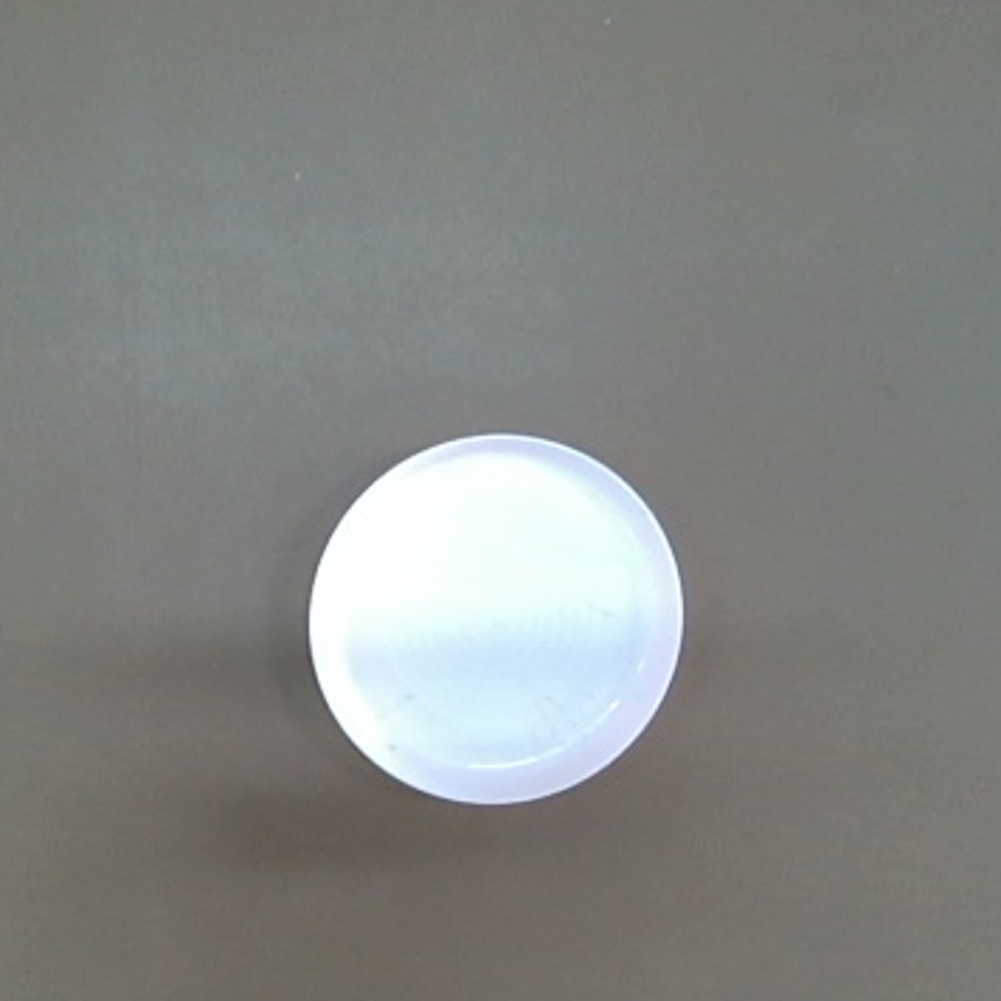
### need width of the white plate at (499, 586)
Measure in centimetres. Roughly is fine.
I'd say 18 cm.

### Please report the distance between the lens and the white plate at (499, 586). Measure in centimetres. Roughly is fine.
Approximately 55 cm.

